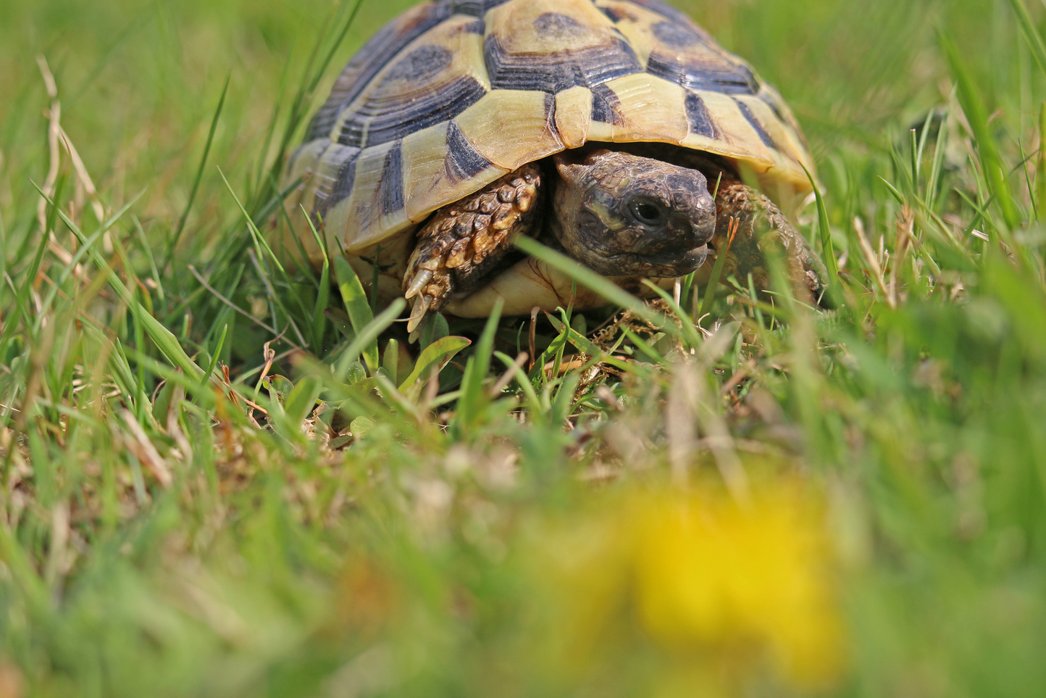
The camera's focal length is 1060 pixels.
How far would I have to move to get from the tortoise shell located at 520,98 to the blurred yellow flower located at 741,576 in a straight line, in mm?
133 millimetres.

i need the depth for the tortoise shell located at 520,98
Use mm.
227 millimetres.

